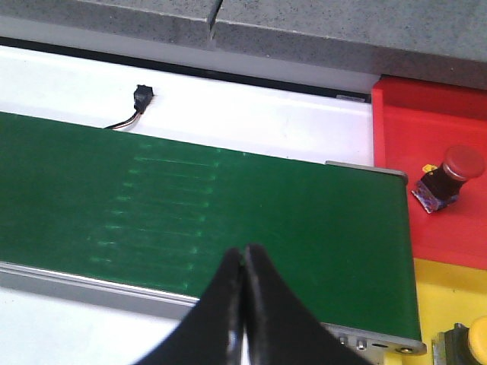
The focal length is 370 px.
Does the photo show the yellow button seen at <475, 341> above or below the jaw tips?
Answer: Below
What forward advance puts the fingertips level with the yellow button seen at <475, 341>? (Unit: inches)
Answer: 4.5
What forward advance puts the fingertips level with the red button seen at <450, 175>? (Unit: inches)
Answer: 9.7
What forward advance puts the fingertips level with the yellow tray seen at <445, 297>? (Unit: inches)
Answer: 7.9
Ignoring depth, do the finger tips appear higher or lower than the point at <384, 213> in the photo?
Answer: Lower
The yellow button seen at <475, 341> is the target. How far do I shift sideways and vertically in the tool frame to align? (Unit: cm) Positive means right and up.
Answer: +16.4, -13.6
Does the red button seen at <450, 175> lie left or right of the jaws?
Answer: right
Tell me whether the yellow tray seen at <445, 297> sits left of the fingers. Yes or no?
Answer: No
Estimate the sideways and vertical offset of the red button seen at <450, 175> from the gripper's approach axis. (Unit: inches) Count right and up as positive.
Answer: +7.8, -2.3
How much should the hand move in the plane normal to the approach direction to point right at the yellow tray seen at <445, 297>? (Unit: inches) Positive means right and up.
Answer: +7.5, -6.6
